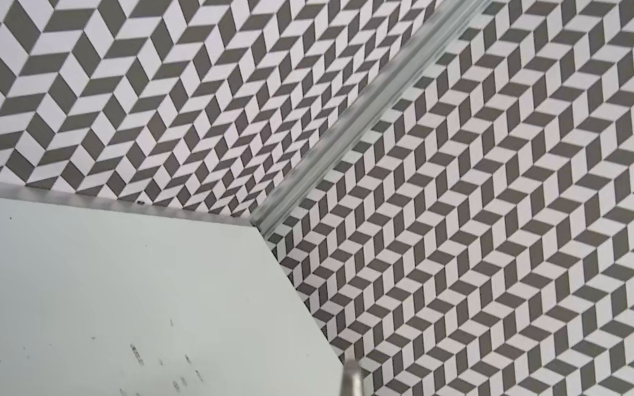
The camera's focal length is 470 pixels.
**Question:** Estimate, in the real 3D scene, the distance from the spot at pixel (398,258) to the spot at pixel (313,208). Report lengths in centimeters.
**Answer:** 15.5 cm

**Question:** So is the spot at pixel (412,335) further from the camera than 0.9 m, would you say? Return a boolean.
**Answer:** False

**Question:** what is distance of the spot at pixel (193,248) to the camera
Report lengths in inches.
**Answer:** 25.3 in

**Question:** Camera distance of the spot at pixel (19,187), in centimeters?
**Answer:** 45.1 cm

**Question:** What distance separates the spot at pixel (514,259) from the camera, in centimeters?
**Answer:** 61.5 cm

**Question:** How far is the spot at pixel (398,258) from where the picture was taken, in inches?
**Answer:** 26.9 in

